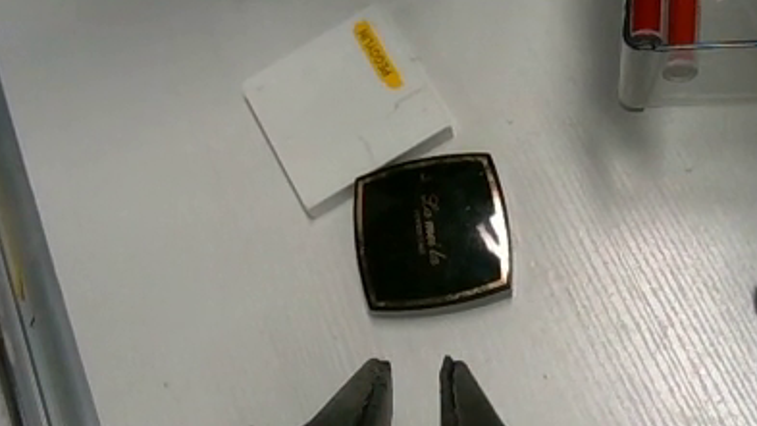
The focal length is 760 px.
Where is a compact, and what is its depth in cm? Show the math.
Position in the image: (432, 230)
Edge pixels: (354, 246), (506, 221)
Apparent size = √((506 − 354)² + (246 − 221)²) = 154 px
Physical size ≈ 6.7 cm
Distance = focal length × physical size ÷ apparent size = 760 × 6.7 ÷ 154 = 33.1 cm
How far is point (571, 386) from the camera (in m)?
0.319
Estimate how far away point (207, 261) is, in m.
0.357
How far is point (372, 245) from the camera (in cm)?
32.7
